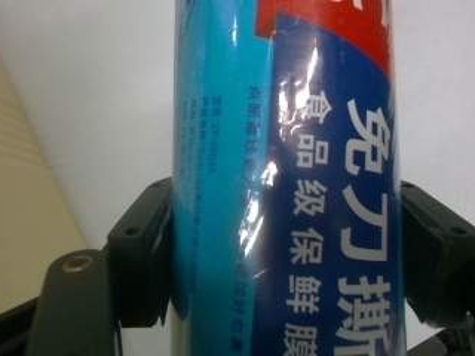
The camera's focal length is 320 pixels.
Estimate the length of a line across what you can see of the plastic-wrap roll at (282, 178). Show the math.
True size: about 5.0 cm
Endpoints: (174, 178), (398, 178)
Size in pixels = 398 - 174 = 224 px
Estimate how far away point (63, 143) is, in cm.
26.3
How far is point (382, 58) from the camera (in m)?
0.069
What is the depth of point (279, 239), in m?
0.060
